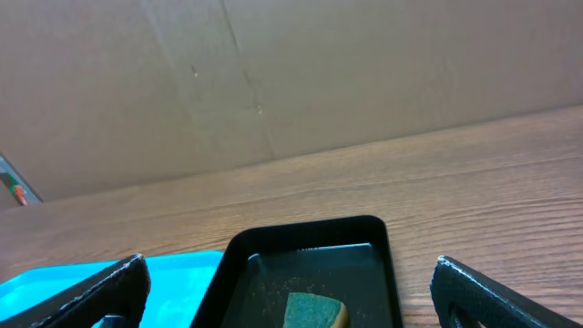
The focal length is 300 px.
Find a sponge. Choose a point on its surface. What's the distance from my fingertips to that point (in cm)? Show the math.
Where the fingertips would meet: pixel (288, 271), depth: about 9.5 cm
Sponge: pixel (314, 311), depth: about 25.9 cm
Ahead = object depth - fingertip depth = 25.9 - 9.5 = 16.4 cm
Right of the fingertips: about 2.3 cm
Down from the fingertips: about 9.6 cm
Total distance = sqrt(ahead^2 + right^2 + down^2) = sqrt(16.4^2 + 2.3^2 + 9.6^2) = 19.1 cm
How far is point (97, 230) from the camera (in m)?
0.590
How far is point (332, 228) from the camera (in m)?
0.350
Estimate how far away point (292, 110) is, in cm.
60.2
